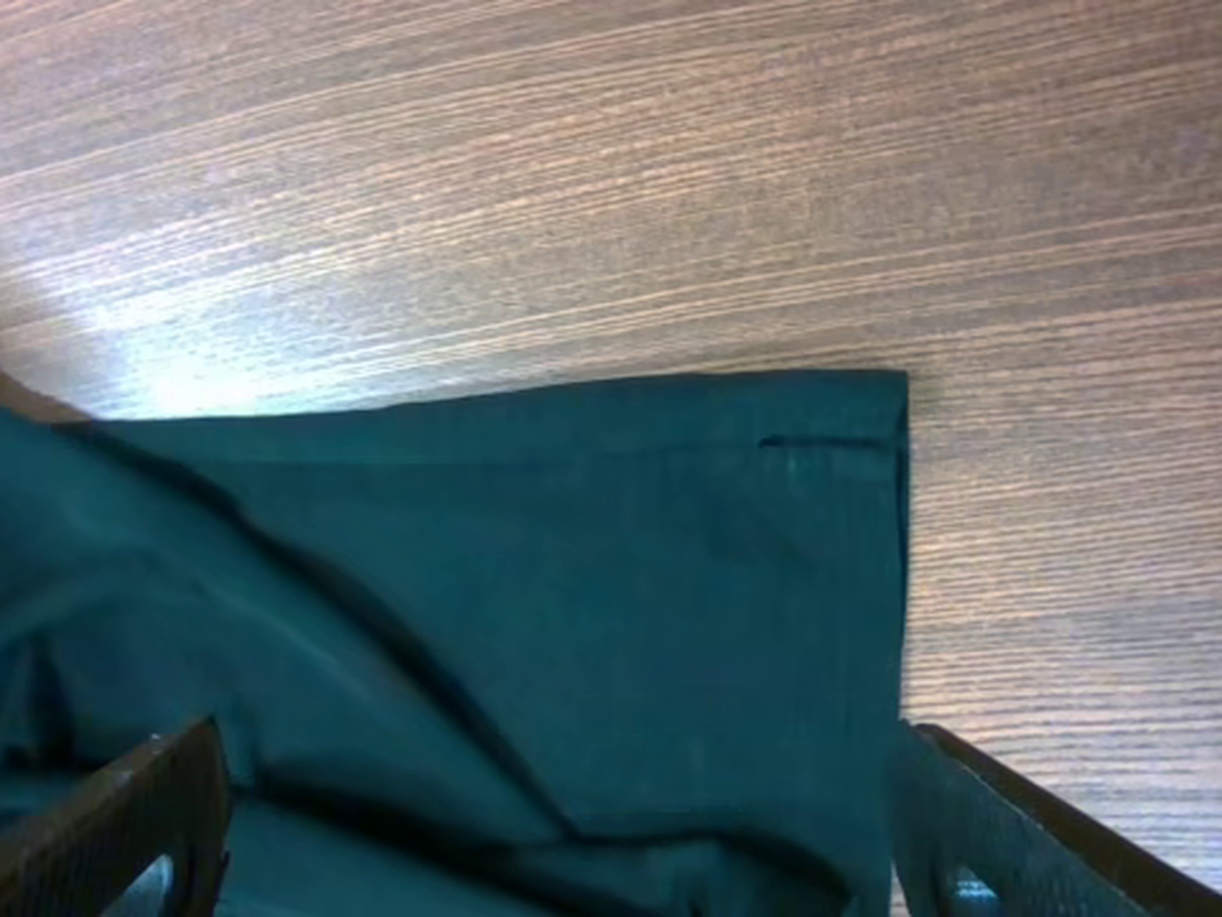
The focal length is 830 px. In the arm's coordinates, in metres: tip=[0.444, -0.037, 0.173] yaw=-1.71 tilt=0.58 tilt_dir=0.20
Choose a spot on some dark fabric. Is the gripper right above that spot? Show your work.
Dark fabric: at (520, 610)
Spot straight below the gripper: (692, 622)
Gap right in the image ≈ -0.059 m
Gap up in the image ≈ 0.003 m
Image right, in the arm's axes = (cos(yaw), sin(yaw)) = (cos(-1.71), sin(-1.71)) = (-0.139, -0.990)
Image up, in the arm's axes = (-sin(yaw), cos(yaw)) = (0.990, -0.139)
Move = gap right * image right + gap up * image up = -0.059 * (-0.139, -0.990) + 0.003 * (0.990, -0.139) = (0.011, 0.058) m
Goal = tip + move = (0.444, -0.037) + (0.011, 0.058) = (0.455, 0.021) m
Length of the move = sqrt(0.011^2 + 0.058^2) = 0.059 m
Lined up (within 0.02 m)? 0.059 >= 0.02, so no
